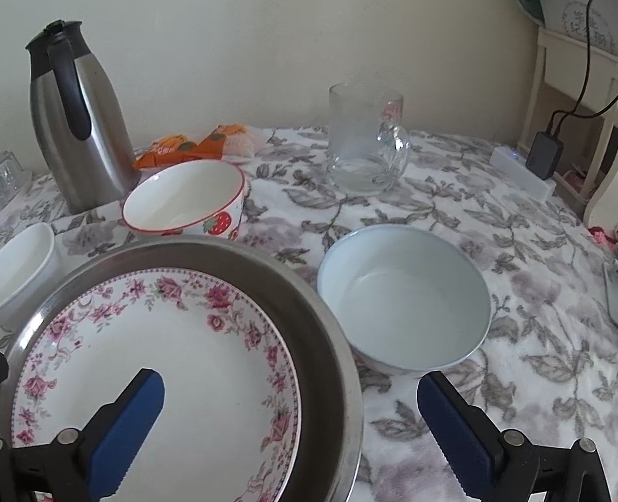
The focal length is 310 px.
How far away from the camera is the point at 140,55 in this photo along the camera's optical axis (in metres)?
0.395

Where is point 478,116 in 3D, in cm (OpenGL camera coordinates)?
(34.6, 28.1, -51.3)

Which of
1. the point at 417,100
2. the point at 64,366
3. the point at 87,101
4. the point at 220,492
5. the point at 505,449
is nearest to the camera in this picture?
the point at 505,449

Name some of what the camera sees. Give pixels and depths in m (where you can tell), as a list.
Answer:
- thermos (78, 130): 0.239 m
- steel tray (332, 329): 0.151 m
- floral-clothed table (406, 474): 0.138 m
- glass mug (362, 140)

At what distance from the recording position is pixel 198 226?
21.5cm

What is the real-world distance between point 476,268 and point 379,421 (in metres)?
0.121

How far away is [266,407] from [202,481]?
0.055m

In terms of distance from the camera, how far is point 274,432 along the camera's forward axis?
12.7cm

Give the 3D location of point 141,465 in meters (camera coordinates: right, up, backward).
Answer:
(-0.091, -0.116, -0.117)

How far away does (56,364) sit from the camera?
0.458 feet

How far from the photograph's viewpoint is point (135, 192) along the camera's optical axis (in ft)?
0.830

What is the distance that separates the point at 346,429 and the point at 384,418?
0.217 feet

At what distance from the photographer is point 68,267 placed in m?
0.265

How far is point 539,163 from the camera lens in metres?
0.345

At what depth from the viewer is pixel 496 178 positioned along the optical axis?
0.390 metres

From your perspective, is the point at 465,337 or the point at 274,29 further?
the point at 274,29

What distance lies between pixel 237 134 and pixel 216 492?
388mm

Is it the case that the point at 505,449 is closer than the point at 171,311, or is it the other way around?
the point at 505,449
